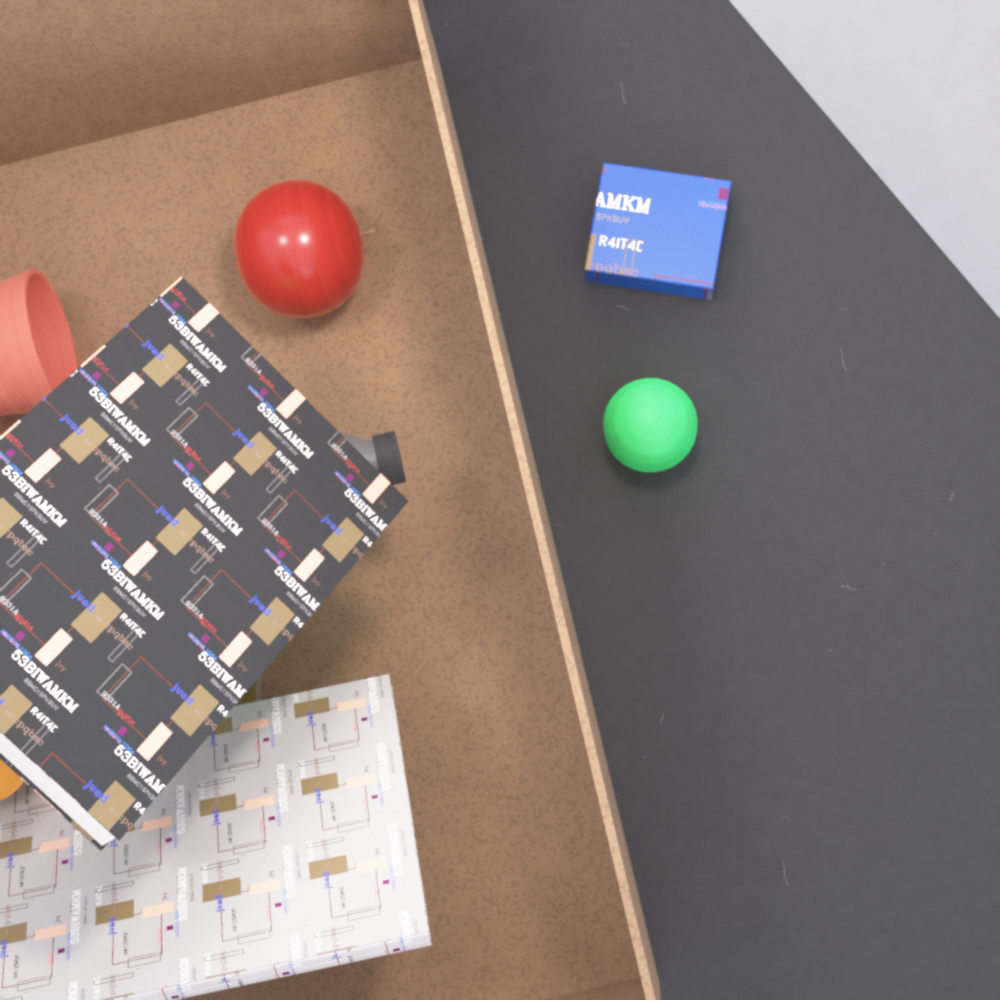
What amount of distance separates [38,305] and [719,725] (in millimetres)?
500

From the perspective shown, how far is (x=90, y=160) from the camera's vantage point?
1103mm

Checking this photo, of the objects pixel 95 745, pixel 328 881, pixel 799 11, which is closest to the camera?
pixel 95 745

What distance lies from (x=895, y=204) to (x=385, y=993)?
577 mm

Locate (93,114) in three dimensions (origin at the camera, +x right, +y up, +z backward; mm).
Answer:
(-256, 243, -1065)

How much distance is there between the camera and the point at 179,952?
812 millimetres

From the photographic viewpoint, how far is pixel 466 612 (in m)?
1.039

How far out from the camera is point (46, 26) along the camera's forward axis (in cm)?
94.4

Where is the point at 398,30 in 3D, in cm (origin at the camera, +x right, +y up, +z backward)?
(-6.3, 29.1, -104.8)

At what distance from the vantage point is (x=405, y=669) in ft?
3.400

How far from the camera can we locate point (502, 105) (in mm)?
1089

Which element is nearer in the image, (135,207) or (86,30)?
(86,30)

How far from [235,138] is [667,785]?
1.628 ft

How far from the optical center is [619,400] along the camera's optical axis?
1.007 metres

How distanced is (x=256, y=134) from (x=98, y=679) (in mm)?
447

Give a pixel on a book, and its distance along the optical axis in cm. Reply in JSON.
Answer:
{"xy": [161, 554], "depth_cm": 82.7}

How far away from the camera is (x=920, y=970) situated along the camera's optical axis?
0.989 metres
